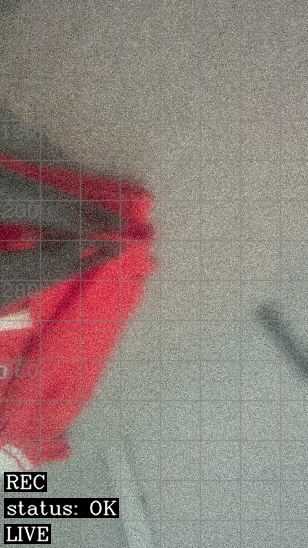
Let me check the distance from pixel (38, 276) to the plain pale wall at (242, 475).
~91.4 centimetres
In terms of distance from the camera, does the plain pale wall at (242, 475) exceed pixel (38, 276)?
yes
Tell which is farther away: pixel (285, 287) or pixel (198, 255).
pixel (285, 287)
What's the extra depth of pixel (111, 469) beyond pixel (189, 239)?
~107.1 centimetres
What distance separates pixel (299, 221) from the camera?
~21.5 centimetres
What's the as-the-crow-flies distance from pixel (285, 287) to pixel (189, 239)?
~52.6 centimetres
